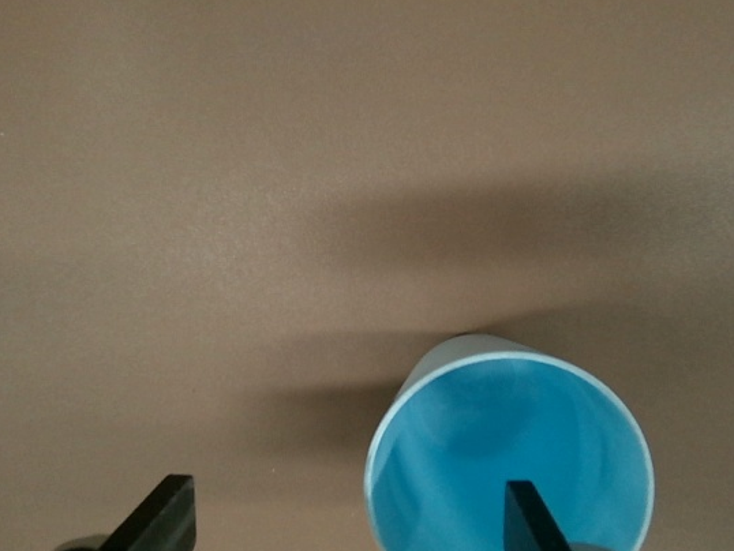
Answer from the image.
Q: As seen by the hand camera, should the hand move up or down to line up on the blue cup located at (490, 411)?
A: Up
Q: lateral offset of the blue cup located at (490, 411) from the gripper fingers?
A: Right 0.054 meters
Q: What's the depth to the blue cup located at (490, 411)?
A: Roughly 0.217 meters
